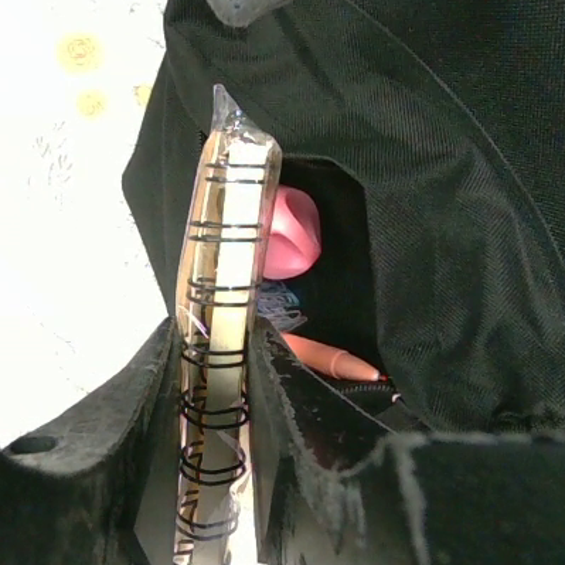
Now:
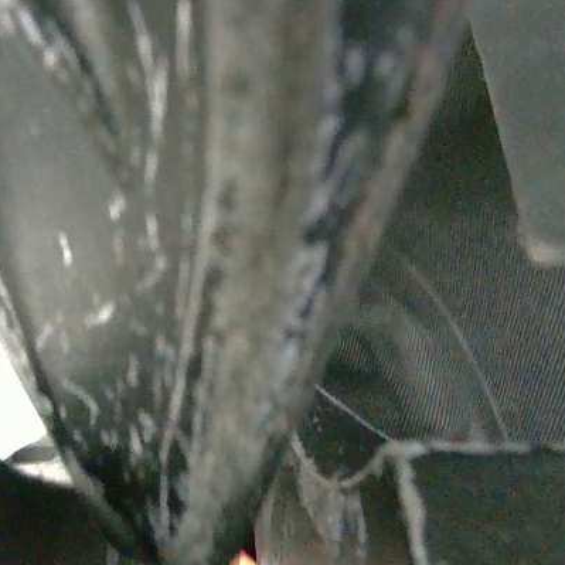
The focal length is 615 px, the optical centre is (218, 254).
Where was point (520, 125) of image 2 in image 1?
out of view
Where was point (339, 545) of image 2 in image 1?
on the gripper
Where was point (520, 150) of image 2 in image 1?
out of view
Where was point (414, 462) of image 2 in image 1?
on the gripper
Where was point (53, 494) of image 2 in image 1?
on the gripper
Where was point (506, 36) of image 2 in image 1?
out of view
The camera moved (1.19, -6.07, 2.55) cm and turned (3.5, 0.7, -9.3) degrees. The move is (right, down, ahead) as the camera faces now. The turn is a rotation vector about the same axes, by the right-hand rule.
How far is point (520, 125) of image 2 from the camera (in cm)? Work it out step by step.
Match in image 1: out of view, so can't triangulate
Depth ≈ 10.6 cm
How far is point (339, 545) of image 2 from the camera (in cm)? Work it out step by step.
Match in image 1: it moves with the camera, so can't triangulate
Depth ≈ 3.0 cm
